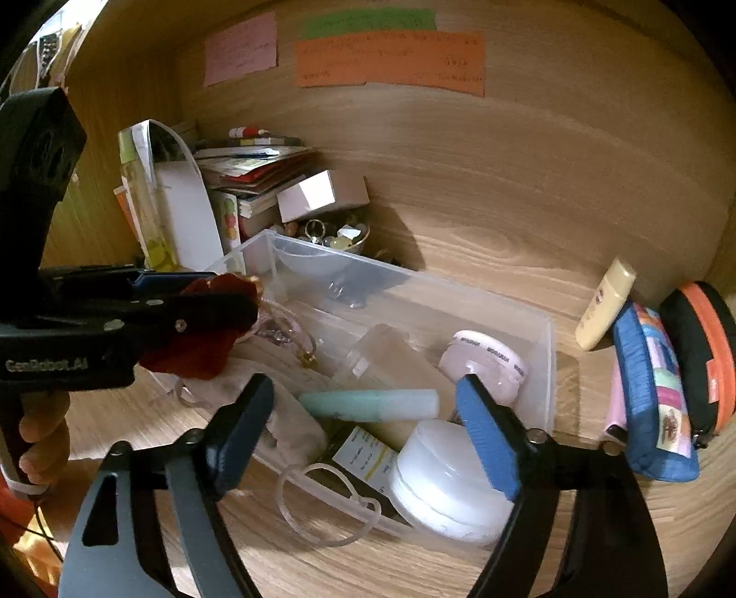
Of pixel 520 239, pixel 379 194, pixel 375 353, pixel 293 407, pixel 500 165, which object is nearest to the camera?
pixel 293 407

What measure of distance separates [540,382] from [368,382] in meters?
0.103

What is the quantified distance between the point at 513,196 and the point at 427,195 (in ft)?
0.296

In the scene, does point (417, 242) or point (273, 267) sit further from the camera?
point (417, 242)

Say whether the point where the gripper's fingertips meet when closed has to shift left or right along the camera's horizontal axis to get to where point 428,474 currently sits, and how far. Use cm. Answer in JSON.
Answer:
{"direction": "right", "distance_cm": 2.4}

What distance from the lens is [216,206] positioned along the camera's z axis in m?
0.267

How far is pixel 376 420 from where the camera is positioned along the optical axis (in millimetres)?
130

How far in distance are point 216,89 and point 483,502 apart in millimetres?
508

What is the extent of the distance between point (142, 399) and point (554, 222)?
426 mm

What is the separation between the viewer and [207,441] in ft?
0.216

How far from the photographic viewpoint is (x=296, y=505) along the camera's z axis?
0.475 feet

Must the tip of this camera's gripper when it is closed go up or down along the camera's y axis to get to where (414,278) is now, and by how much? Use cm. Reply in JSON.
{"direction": "up", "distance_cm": 5.6}

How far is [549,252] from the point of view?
0.247 meters

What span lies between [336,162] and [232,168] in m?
0.122

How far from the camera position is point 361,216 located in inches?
12.26

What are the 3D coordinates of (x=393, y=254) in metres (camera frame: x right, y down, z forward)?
(0.036, -0.062, 0.336)

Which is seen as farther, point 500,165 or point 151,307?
point 500,165

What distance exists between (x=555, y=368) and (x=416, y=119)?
9.66 inches

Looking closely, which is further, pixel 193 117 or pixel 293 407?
pixel 193 117

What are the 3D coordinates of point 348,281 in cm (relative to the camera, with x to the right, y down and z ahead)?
(-1.3, -2.0, 23.8)

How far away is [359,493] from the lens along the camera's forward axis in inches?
4.51

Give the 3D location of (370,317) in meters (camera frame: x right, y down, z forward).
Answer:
(0.006, 0.011, 0.255)

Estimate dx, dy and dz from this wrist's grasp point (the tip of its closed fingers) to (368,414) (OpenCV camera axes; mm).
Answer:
(1, 16, 0)

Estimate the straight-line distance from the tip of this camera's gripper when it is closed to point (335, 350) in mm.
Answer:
116

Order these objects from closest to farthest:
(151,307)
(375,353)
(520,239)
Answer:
(151,307) < (375,353) < (520,239)

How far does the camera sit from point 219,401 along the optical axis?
0.115m

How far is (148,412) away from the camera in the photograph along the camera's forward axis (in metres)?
0.182
